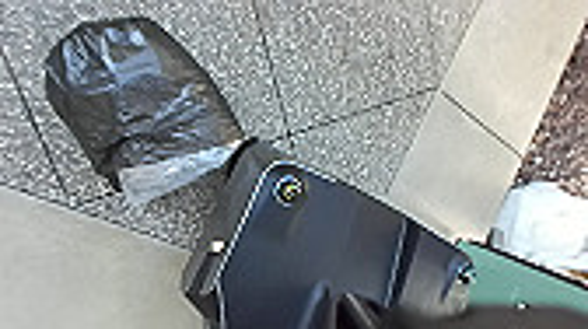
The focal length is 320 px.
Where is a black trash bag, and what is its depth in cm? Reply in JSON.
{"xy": [138, 99], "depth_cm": 57.7}
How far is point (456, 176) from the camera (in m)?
1.190
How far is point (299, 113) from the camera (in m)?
0.911
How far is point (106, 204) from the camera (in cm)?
75.2
